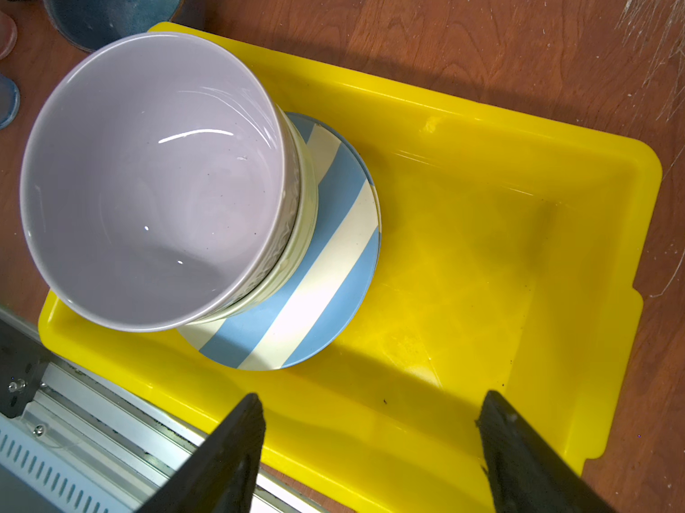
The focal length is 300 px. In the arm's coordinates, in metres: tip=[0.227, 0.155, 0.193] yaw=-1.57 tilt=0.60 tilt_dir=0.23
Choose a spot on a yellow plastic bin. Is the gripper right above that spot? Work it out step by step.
Yellow plastic bin: at (501, 304)
Where the gripper would land: (398, 320)
Offset right in the picture ≈ 0.089 m
Offset up in the picture ≈ 0.014 m
Picture right, in the arm's axes = (cos(yaw), sin(yaw)) = (cos(-1.57), sin(-1.57)) = (0.001, -1.000)
Picture up, in the arm's axes = (-sin(yaw), cos(yaw)) = (1.000, 0.001)
Move = offset right * picture right + offset up * picture up = 0.089 * (0.001, -1.000) + 0.014 * (1.000, 0.001) = (0.014, -0.089) m
Goal = tip + move = (0.227, 0.155) + (0.014, -0.089) = (0.241, 0.066) m
Length of the move = sqrt(0.014^2 + (-0.089)^2) = 0.090 m
Lined up (within 0.02 m)? 0.090 >= 0.02, so no
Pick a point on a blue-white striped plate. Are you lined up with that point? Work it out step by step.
Blue-white striped plate: at (270, 338)
Where the gripper would land: (398, 320)
Offset right in the picture ≈ -0.101 m
Offset up in the picture ≈ -0.009 m
Picture right, in the arm's axes = (cos(yaw), sin(yaw)) = (cos(-1.57), sin(-1.57)) = (0.001, -1.000)
Picture up, in the arm's axes = (-sin(yaw), cos(yaw)) = (1.000, 0.001)
Move = offset right * picture right + offset up * picture up = -0.101 * (0.001, -1.000) + (-0.009) * (1.000, 0.001) = (-0.009, 0.101) m
Goal = tip + move = (0.227, 0.155) + (-0.009, 0.101) = (0.218, 0.256) m
Length of the move = sqrt((-0.009)^2 + 0.101^2) = 0.101 m
Lined up (within 0.02 m)? 0.101 >= 0.02, so no
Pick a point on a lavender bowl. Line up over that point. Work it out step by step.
Lavender bowl: at (159, 179)
Where the gripper would land: (398, 320)
Offset right in the picture ≈ -0.156 m
Offset up in the picture ≈ 0.100 m
Picture right, in the arm's axes = (cos(yaw), sin(yaw)) = (cos(-1.57), sin(-1.57)) = (0.001, -1.000)
Picture up, in the arm's axes = (-sin(yaw), cos(yaw)) = (1.000, 0.001)
Move = offset right * picture right + offset up * picture up = -0.156 * (0.001, -1.000) + 0.100 * (1.000, 0.001) = (0.100, 0.156) m
Goal = tip + move = (0.227, 0.155) + (0.100, 0.156) = (0.327, 0.311) m
Length of the move = sqrt(0.100^2 + 0.156^2) = 0.185 m
Lined up before moving (within 0.02 m)? 0.185 >= 0.02, so no
